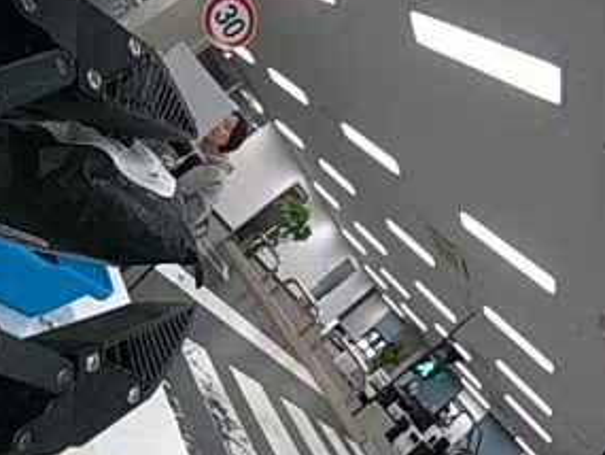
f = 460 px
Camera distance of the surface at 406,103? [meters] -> Approximately 4.249 meters.
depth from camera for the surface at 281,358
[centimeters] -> Approximately 589.0 centimeters.
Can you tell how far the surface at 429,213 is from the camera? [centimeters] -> Approximately 567.6 centimeters.
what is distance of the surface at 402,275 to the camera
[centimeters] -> Approximately 770.7 centimeters.
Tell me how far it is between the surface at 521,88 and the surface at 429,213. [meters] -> Approximately 3.095 meters.
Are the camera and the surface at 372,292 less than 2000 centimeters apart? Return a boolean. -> True
